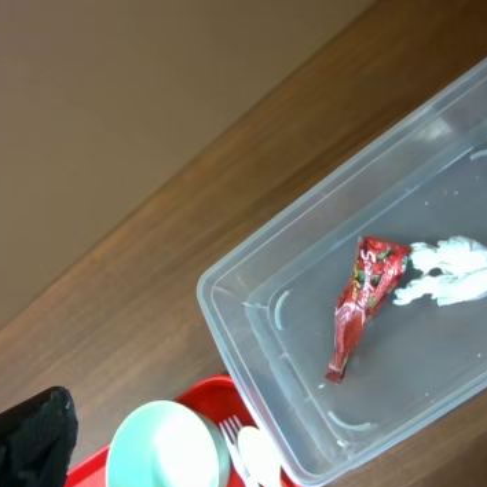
Question: Rotate the picture 90 degrees anticlockwise: which edge, top or bottom, is the white tissue now closer to?
a) top
b) bottom
Answer: a

Question: If the arms must not cross, with one working from the image's left and the other from its right, which object goes to the left arm, the red wrapper or the white tissue?
a) the red wrapper
b) the white tissue
Answer: a

Question: After spinning the image half a turn, is the red wrapper on the left-hand side?
a) yes
b) no
Answer: a

